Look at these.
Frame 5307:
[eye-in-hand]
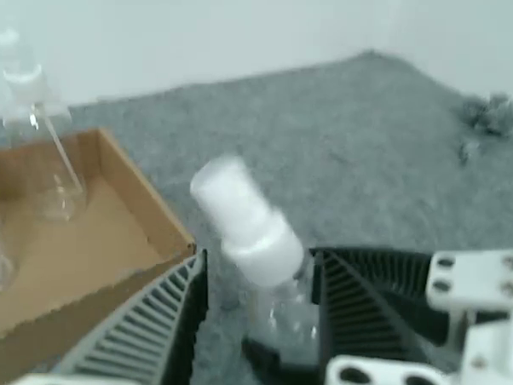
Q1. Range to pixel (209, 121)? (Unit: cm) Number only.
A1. 47.6

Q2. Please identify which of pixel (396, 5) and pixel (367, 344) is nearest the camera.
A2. pixel (367, 344)

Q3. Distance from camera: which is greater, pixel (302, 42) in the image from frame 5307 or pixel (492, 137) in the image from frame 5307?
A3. pixel (302, 42) in the image from frame 5307

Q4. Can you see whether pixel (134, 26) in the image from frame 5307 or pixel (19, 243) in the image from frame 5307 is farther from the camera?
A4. pixel (134, 26) in the image from frame 5307

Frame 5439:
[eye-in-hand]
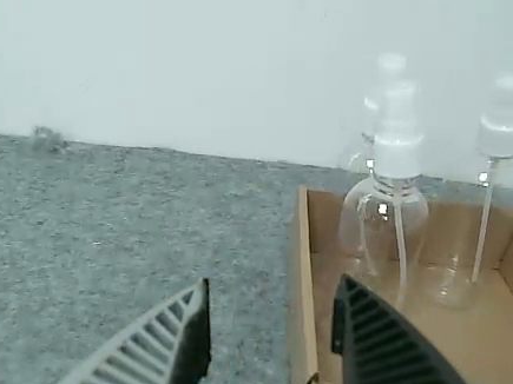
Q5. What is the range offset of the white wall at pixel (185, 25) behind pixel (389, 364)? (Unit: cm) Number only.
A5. 39.7

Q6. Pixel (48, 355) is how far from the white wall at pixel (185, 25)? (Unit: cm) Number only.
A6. 31.4

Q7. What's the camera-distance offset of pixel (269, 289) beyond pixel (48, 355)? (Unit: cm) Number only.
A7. 6.3

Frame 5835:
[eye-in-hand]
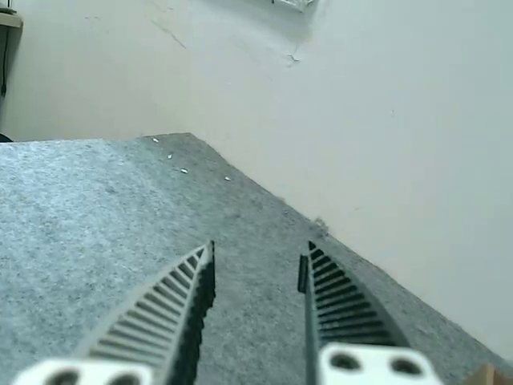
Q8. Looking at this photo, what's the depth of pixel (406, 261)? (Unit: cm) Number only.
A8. 54.3

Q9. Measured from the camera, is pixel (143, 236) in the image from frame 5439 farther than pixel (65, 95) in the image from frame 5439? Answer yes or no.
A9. no

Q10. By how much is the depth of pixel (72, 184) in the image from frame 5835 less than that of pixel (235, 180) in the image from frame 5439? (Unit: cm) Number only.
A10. 10.0

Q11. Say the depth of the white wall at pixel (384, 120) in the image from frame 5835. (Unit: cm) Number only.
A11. 51.3

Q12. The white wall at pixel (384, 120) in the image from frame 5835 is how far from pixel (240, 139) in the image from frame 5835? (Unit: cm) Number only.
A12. 26.0

